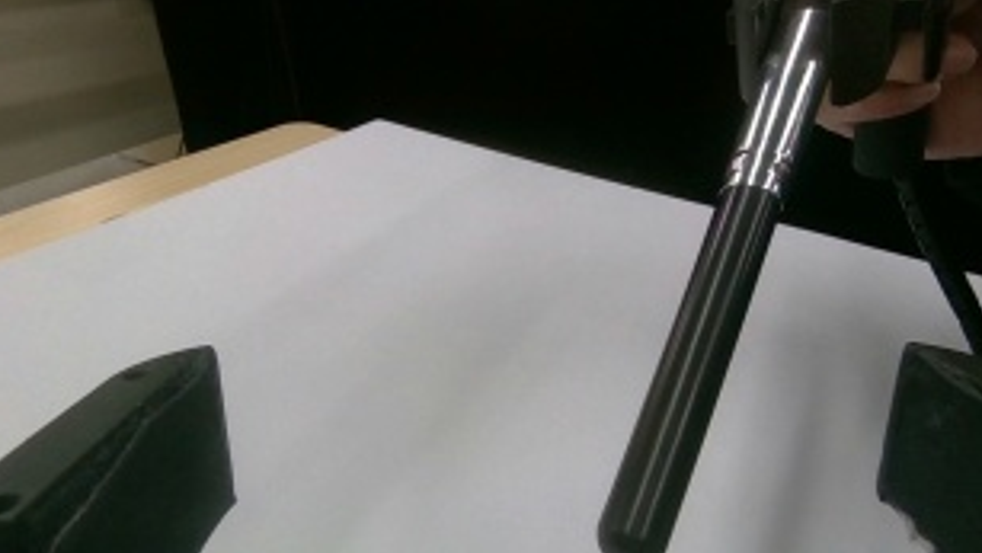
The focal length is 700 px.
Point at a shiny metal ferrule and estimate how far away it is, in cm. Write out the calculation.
Position in the image: (778, 126)
Edge pixels: (758, 91), (815, 111)
Span in pixels = √((815 − 758)² + (111 − 91)²) = 60 px
True span ≈ 1.2 cm
Depth = focal length × true span / span in pixels = 700 × 1.2 / 60 = 14.0 cm
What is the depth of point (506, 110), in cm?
120.3
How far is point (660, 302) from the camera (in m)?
0.40
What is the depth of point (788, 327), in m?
0.39
